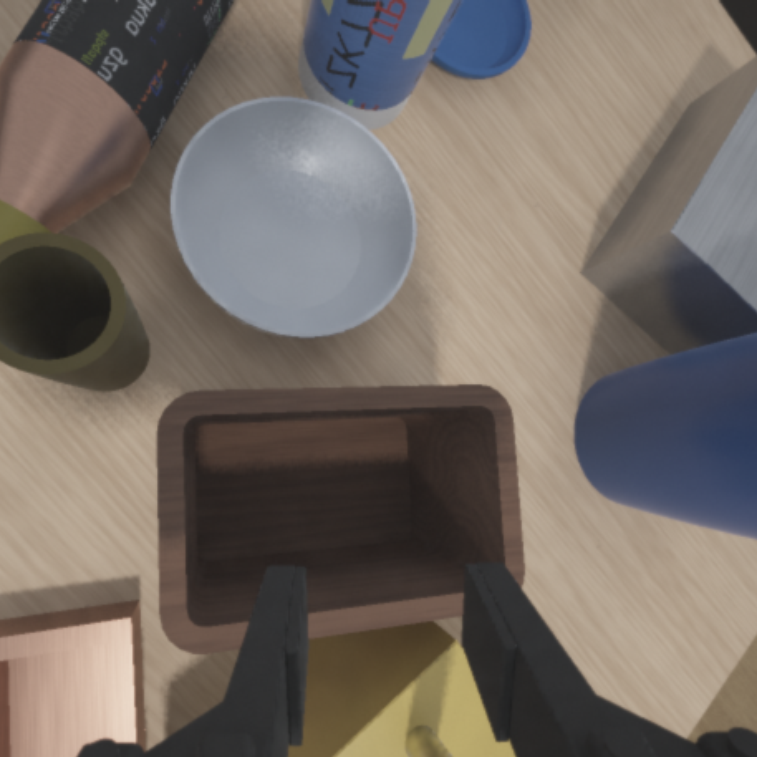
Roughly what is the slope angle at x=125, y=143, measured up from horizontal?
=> 65°
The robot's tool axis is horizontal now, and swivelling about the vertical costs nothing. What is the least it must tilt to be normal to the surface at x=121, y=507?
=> 90°
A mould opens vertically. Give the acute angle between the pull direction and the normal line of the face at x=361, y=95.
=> 90°
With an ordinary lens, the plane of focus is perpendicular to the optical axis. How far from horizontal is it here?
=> 20°
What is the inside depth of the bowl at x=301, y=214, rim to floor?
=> 24 millimetres
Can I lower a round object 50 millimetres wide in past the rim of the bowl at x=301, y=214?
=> Yes
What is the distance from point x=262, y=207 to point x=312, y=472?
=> 122 millimetres
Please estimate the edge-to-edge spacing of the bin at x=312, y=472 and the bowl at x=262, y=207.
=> 26 millimetres
